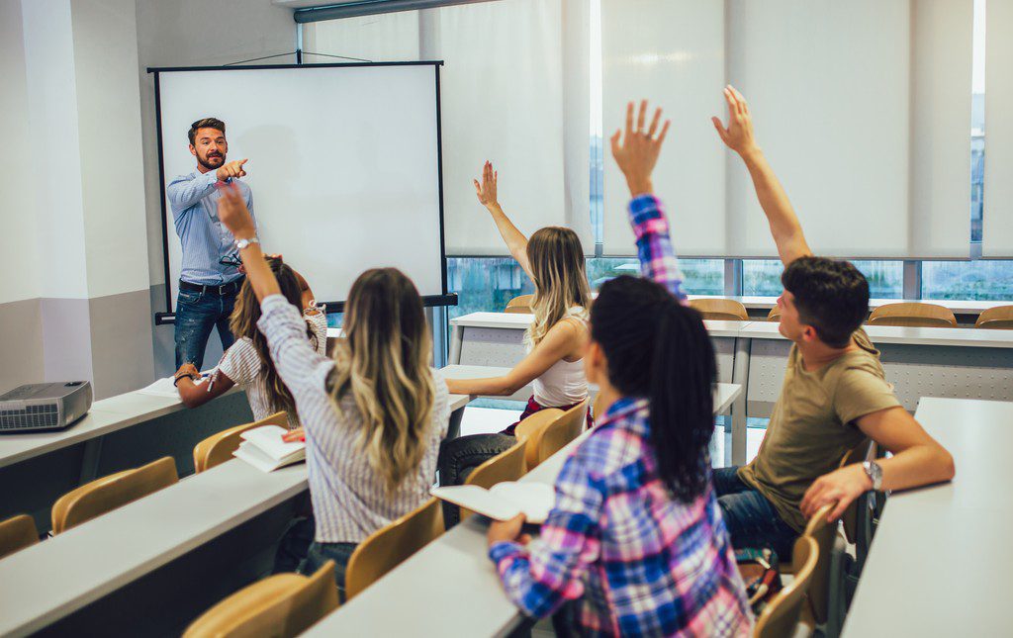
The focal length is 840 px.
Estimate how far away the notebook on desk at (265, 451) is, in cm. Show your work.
Edges: (233, 452), (305, 452)
Physical size ≈ 19.9 cm
Size in pixels = 305 - 233 = 72 px
Depth = focal length · physical size / size in pixels = 840 · 19.9 / 72 = 232.2 cm
